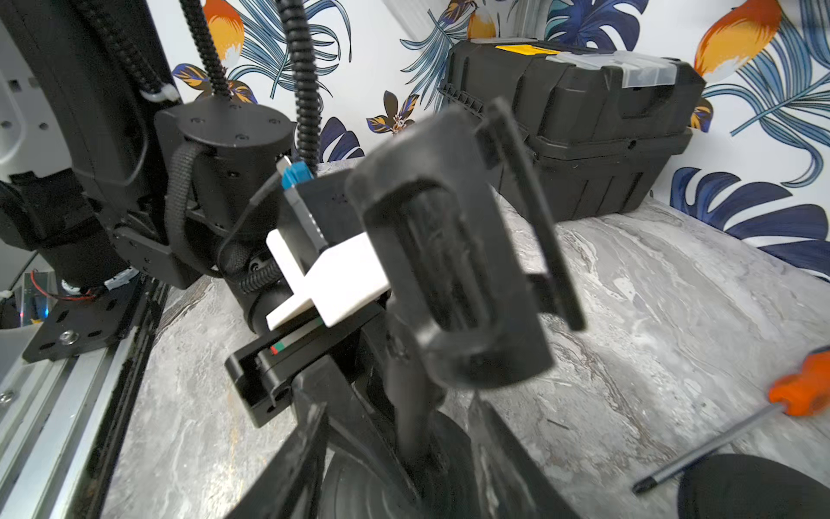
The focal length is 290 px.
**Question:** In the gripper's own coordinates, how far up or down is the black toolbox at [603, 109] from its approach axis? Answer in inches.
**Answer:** up by 3.1

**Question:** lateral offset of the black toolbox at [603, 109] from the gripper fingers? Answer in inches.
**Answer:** right by 8.9

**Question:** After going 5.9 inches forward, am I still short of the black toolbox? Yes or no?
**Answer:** Yes.

